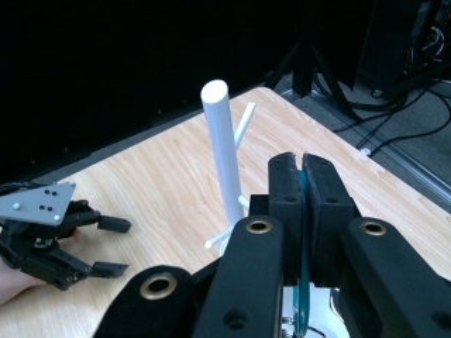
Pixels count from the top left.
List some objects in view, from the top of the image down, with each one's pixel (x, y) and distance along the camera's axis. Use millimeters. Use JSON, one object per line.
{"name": "black tripod stand", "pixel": [305, 59], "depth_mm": 1533}
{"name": "black cable", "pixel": [396, 102], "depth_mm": 1638}

